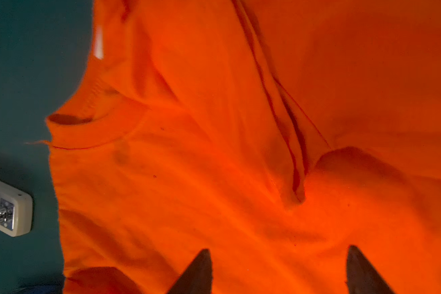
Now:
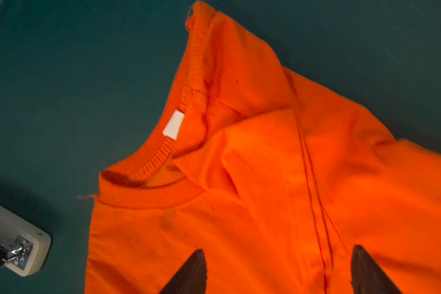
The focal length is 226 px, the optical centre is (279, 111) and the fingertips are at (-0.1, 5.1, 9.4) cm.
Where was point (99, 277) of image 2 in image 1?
[72, 226]
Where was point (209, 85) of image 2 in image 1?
out of view
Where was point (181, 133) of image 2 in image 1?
[105, 47]
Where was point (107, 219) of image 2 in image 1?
[65, 165]
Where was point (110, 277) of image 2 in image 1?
[81, 224]
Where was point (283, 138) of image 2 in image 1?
[214, 9]
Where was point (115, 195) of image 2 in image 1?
[65, 137]
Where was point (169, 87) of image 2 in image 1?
[91, 0]
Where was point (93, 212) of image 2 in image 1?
[50, 159]
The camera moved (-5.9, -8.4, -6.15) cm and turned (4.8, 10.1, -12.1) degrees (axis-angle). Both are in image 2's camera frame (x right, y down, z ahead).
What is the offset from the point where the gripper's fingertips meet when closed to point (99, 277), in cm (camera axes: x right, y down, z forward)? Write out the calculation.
In image 1: (72, 226)
Lens distortion: small
Corrected for the turn = (72, 226) rotated by (-4.8, -10.1, 12.1) degrees = (-60, 216)
Shift in x = -60 − 99 = -159 px
Pixels from centre = -60 − 279 = -339 px
Depth = (focal length × move right − pixels from centre × move ahead) / shift = (226 × (-5.9) − (-339) × (-6.15)) / (-159) = (-1333.4 − 2084.85) / (-159) = -3418.25 / (-159) = 21.5 cm
Right of the camera ≈ -17.2 cm
Down from the camera ≈ 14.8 cm
Offset = (right, down, depth) − fingertips = (-17.2, 14.8, 21.5) − (-0.1, 5.1, 9.4) = (-17.1, 9.7, 12.1) cm
Between the fingers? no
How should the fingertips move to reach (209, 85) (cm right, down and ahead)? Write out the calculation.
In image 1: out of view, so can't triangulate
Depth ≈ 20.7 cm
Right of the camera = (x − centre x) × depth / focal length = (209 − 279) × 20.7 / 226 = -6.4 cm
Down from the camera = (y − centre y) × depth / focal length = (85 − 111) × 20.7 / 226 = -2.4 cm
Offset = (right, down, depth) − fingertips = (-6.4, -2.4, 20.7) − (-0.1, 5.1, 9.4) = (-6.3, -7.5, 11.3) cm
Between the fingers? no
